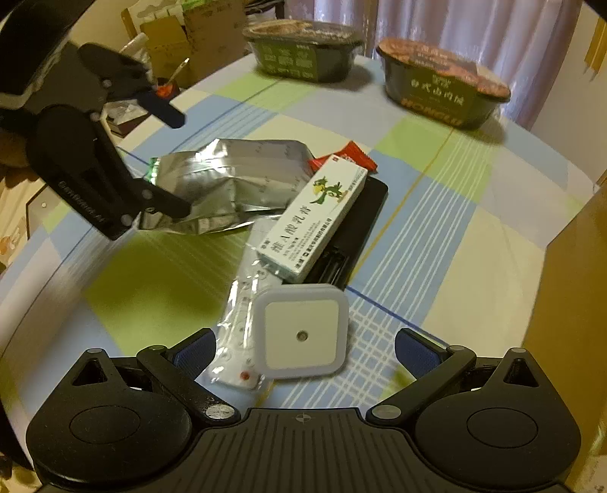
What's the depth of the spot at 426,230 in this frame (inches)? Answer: 10.3 in
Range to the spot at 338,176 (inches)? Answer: 9.4 in
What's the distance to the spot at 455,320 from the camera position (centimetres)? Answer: 21.8 cm
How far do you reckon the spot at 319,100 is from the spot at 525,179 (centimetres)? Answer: 32.0 cm
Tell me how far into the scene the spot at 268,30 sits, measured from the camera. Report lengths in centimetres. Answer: 34.4 cm
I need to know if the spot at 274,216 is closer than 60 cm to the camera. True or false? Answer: true
